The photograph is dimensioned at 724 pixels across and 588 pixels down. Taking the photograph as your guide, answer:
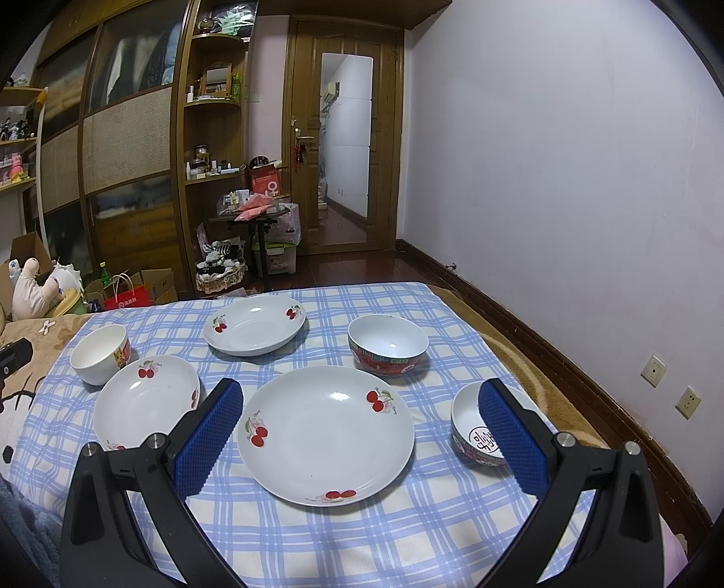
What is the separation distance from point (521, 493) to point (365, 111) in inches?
91.60

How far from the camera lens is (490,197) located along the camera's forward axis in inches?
50.39

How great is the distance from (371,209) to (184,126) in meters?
1.524

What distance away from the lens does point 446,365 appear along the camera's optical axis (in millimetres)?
401

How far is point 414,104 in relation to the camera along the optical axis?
174.8 centimetres

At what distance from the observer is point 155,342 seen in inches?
16.09

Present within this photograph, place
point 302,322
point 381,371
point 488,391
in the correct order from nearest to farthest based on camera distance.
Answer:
point 488,391, point 381,371, point 302,322

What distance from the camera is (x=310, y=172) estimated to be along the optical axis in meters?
1.881

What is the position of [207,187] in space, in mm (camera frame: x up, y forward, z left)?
(661, 1360, 901)

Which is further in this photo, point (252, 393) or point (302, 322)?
point (302, 322)

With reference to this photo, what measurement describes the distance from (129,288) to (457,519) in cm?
140.1

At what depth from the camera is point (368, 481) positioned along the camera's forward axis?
22.9 centimetres

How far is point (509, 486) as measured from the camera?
21.5 centimetres

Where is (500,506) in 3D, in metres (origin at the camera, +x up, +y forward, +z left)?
(-0.207, 0.195, -0.139)

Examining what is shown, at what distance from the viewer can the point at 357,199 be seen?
87.07 inches

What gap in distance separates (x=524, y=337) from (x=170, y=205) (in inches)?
76.62

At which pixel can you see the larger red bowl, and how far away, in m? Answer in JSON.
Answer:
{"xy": [388, 344], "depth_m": 0.423}

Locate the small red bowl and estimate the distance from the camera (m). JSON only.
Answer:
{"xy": [475, 434], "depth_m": 0.281}

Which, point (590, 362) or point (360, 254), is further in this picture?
point (360, 254)
